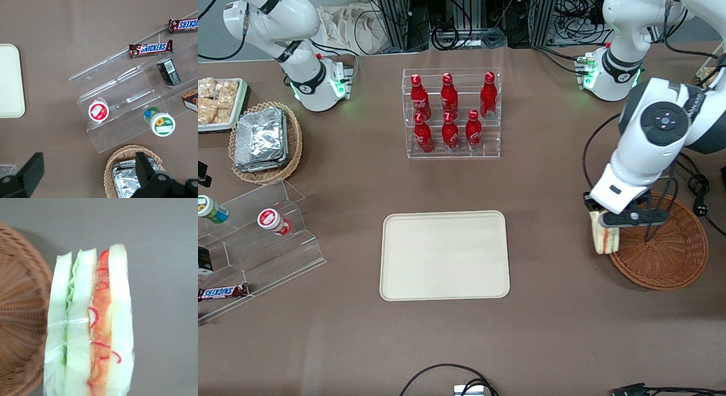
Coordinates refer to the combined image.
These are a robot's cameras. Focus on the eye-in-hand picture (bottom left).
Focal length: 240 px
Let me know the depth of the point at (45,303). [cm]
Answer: 38.2 cm
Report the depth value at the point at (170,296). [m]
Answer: 0.383 m
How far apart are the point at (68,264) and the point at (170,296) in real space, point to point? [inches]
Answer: 10.3 in
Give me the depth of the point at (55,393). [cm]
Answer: 11.8 cm
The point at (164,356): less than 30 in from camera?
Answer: Yes
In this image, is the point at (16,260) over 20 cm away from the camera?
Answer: Yes
